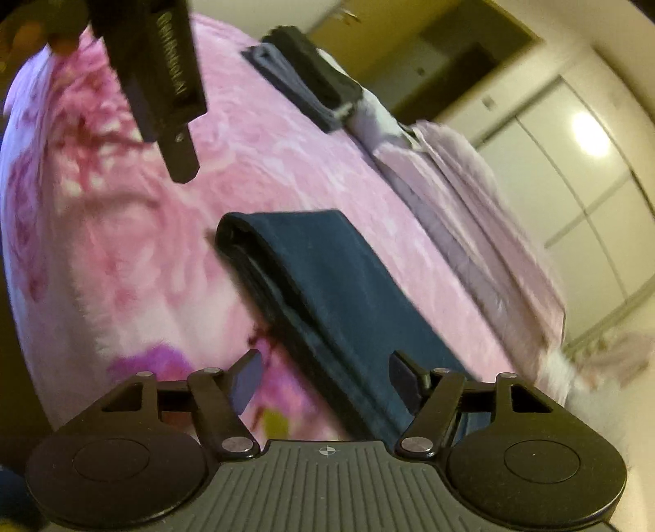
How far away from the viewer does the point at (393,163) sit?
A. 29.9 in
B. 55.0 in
A
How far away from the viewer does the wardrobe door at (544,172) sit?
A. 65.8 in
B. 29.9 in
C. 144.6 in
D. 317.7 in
A
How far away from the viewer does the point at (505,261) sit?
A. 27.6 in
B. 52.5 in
A
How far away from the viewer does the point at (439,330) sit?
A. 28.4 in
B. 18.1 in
B
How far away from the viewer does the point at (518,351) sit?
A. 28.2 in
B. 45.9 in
A
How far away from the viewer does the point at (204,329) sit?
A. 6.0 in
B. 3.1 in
A
